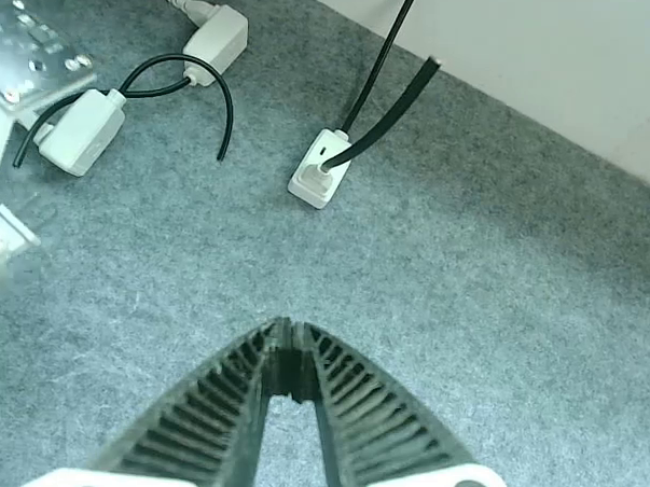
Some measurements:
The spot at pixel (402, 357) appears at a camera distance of 0.336m.
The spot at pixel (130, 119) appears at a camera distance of 0.335m.
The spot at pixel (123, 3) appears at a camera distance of 0.358m.
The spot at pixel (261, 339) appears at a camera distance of 0.123m.
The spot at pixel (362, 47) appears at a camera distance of 0.395m.
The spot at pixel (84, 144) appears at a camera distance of 0.294m.
